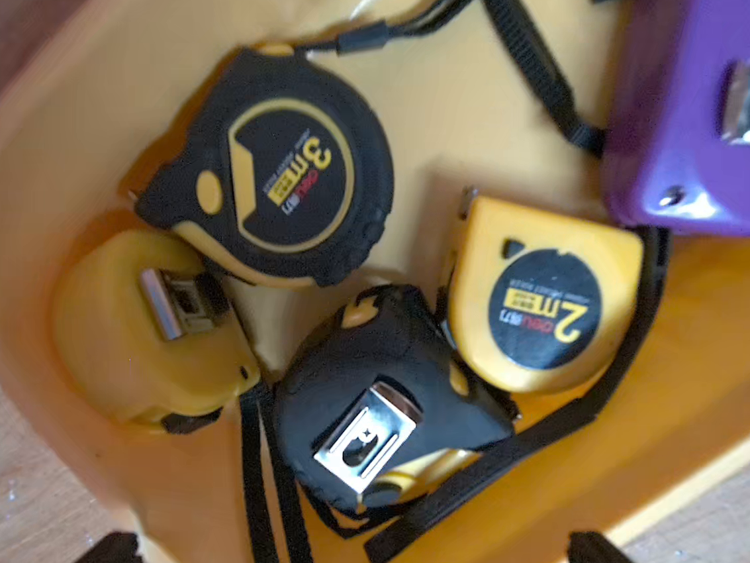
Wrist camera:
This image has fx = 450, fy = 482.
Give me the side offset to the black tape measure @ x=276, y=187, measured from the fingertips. For the black tape measure @ x=276, y=187: 1.8 centimeters left.
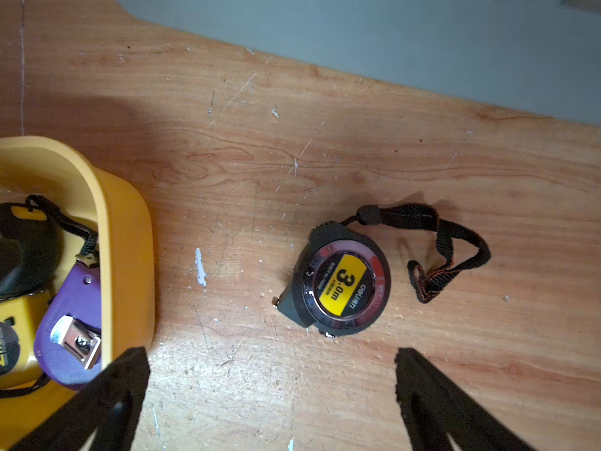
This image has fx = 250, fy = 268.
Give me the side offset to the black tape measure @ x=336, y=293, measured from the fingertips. For the black tape measure @ x=336, y=293: 3.6 centimeters right.
